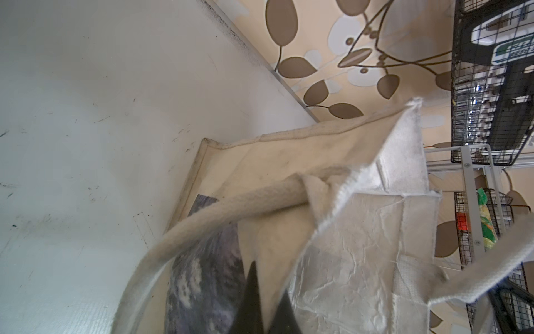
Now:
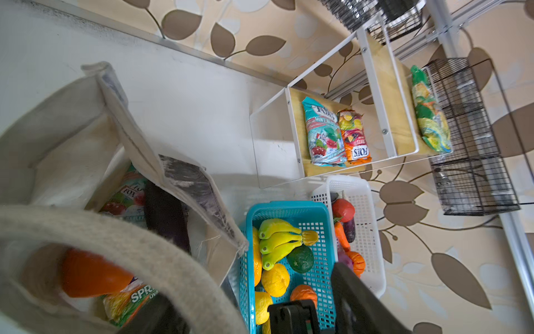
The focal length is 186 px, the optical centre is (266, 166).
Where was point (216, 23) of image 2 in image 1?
[323, 80]
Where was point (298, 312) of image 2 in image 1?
moved
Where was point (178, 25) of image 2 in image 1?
[292, 67]
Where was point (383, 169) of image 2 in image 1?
hidden
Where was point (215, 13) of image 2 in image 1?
[328, 73]
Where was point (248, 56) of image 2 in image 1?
[326, 112]
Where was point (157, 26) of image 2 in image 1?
[277, 61]
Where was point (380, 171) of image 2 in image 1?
hidden
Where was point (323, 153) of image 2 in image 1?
hidden
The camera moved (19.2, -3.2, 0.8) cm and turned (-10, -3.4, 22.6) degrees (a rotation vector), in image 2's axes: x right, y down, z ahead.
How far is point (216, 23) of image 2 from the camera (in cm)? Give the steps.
Match in image 1: (323, 80)
Lens distortion: small, but non-square pixels can throw off triangulation
Depth ≈ 44.8 cm
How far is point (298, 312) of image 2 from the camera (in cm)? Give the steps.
Match in image 1: it moved, so can't triangulate
Depth ≈ 14.7 cm
